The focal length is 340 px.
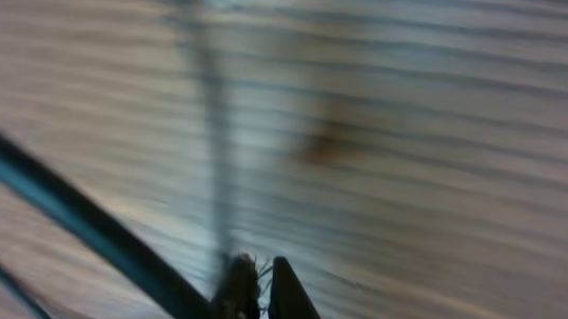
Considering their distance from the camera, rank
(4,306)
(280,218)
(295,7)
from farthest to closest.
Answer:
(4,306) → (280,218) → (295,7)

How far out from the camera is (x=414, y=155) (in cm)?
12.6

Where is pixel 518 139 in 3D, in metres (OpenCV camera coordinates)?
(0.081, -0.007, 0.121)

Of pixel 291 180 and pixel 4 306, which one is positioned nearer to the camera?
pixel 291 180

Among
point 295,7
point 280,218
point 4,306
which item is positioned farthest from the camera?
point 4,306

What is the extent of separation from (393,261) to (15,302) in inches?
7.24

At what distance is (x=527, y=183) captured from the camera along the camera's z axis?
12.5 cm

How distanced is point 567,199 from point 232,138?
122 millimetres

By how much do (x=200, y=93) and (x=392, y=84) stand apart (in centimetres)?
7.0

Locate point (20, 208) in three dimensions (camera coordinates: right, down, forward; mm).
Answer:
(-121, 23, 151)

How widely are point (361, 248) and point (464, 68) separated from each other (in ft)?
0.249

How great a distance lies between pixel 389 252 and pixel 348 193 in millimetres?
30

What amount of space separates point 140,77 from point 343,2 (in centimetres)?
8.0

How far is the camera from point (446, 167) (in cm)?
12.6

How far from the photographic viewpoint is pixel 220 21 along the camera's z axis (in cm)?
12.0

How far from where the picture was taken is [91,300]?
0.529 feet

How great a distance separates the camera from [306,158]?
0.131 meters

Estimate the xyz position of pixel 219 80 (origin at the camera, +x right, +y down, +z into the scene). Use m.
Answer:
(-0.024, -0.030, 0.126)

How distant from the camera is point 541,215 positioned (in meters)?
0.127

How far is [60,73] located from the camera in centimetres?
13.2

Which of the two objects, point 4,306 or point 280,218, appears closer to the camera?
point 280,218

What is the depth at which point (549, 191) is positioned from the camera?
125 mm
